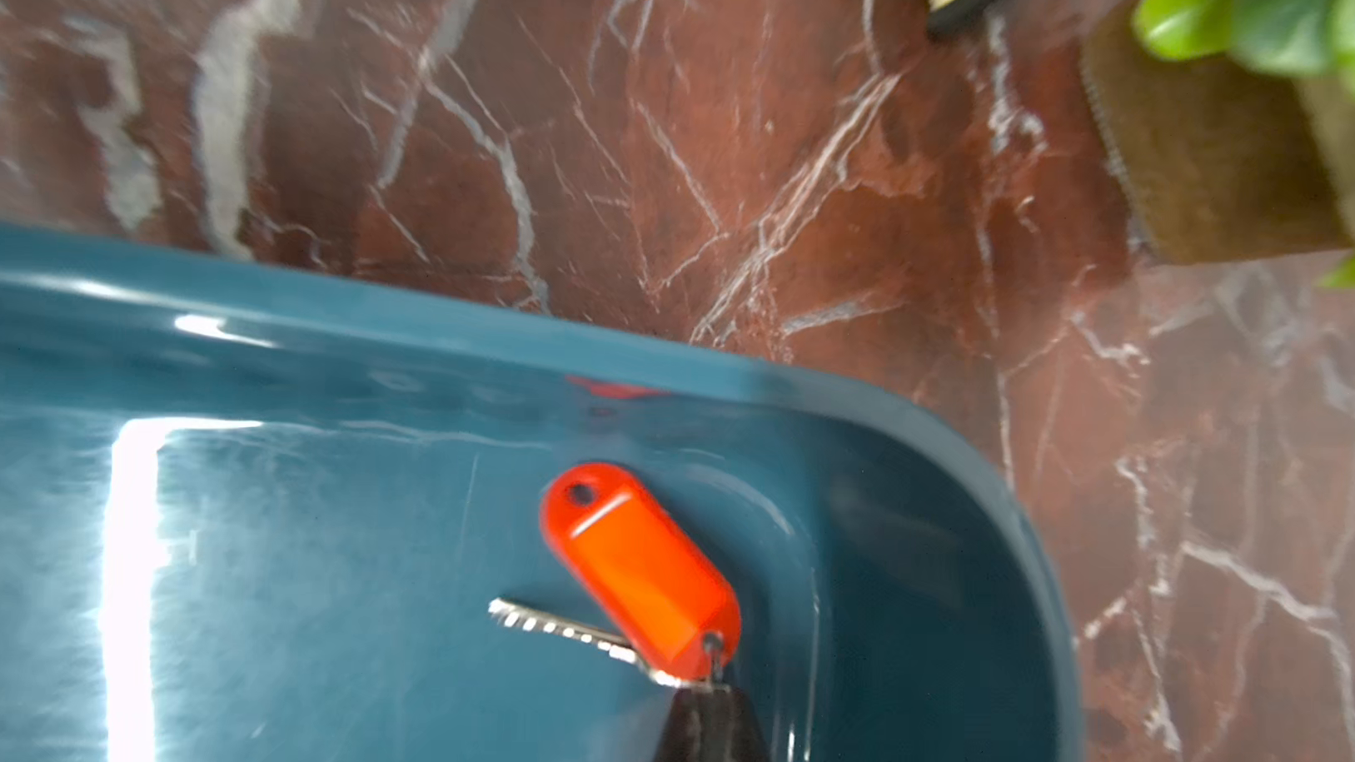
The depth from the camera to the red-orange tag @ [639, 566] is 11.8 cm.
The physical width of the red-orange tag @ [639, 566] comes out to 2.2 cm.
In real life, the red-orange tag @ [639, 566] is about 5.0 cm long.
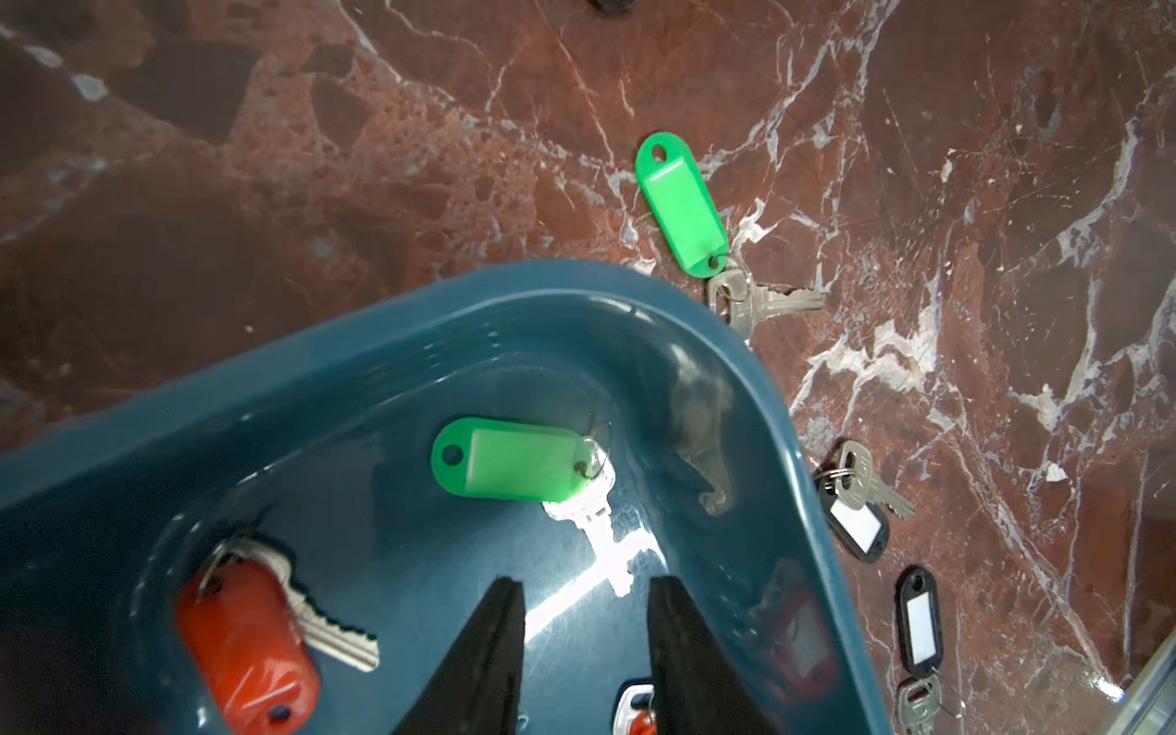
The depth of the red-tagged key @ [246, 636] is 10.6 cm.
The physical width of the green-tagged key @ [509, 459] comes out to 2.3 cm.
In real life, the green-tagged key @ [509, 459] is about 5.2 cm long.
